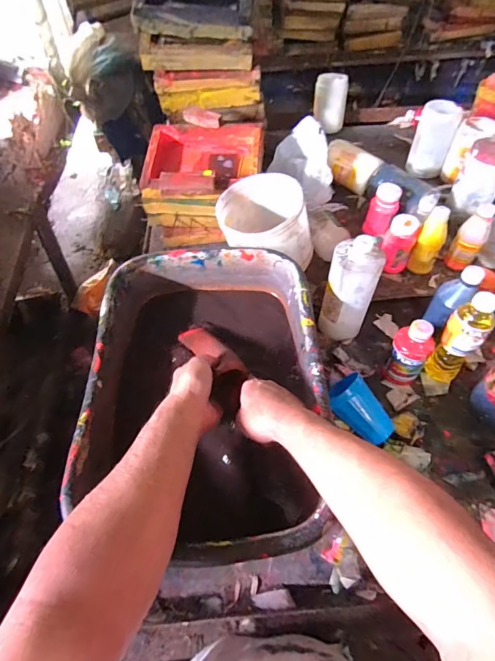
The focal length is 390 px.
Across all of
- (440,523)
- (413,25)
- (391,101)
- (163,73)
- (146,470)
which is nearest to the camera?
(440,523)

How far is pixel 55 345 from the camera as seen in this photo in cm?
171.1

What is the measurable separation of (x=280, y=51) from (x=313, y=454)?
1.555 metres

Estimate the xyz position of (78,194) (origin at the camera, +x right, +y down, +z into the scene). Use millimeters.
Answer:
(-980, -789, 2263)

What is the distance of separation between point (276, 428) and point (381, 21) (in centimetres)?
164.5

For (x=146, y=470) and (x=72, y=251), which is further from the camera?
(x=72, y=251)

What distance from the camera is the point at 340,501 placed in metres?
0.378

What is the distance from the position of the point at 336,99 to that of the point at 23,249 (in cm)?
106.0

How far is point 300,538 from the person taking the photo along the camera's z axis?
40.9cm

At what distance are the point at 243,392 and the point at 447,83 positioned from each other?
5.624ft

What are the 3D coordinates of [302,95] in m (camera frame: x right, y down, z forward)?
(0.220, -0.944, 1.569)

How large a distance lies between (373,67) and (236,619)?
1.843 meters

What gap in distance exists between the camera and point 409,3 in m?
1.381

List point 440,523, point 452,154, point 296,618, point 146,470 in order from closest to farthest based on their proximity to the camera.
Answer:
point 440,523
point 146,470
point 296,618
point 452,154

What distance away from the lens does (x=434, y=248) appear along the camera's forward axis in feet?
2.575

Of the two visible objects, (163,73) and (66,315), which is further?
(66,315)

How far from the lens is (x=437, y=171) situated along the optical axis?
3.422 feet

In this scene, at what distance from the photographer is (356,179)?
964mm

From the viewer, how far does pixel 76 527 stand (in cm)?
33.8

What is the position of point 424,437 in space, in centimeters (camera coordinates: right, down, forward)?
(28.9, 17.6, 63.9)

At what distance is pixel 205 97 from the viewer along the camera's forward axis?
3.076 feet

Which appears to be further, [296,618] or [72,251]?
[72,251]

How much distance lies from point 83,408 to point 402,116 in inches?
50.34
